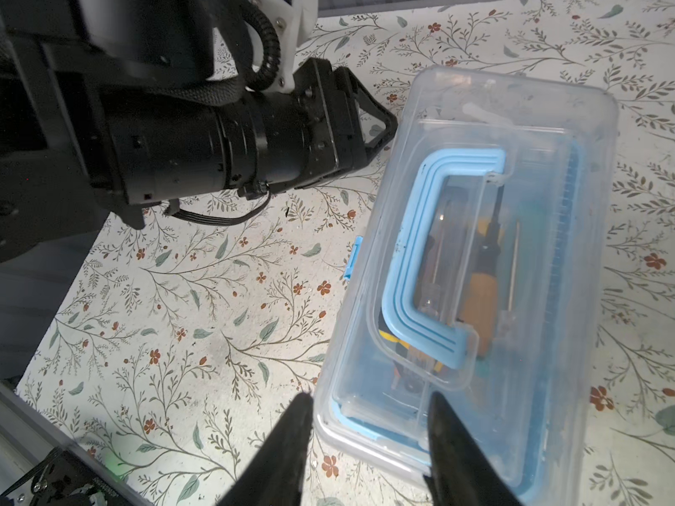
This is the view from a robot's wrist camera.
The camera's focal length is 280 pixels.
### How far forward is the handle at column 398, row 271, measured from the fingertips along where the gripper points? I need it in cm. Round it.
9 cm forward.

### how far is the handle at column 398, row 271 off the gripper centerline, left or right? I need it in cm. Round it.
For the handle at column 398, row 271: 2 cm to the right.

